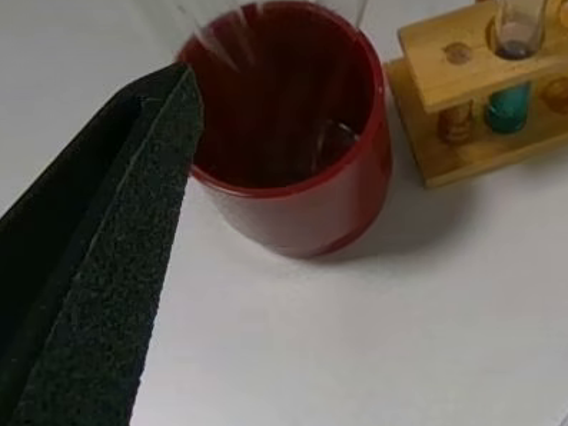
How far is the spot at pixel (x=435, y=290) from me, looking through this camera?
About 401 mm
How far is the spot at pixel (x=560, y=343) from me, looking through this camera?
About 382 mm
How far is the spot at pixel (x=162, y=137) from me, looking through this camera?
About 113 mm
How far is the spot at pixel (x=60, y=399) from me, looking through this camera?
About 89 mm
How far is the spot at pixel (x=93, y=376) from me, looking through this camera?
About 96 mm
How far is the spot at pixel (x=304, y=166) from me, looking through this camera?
About 403 mm
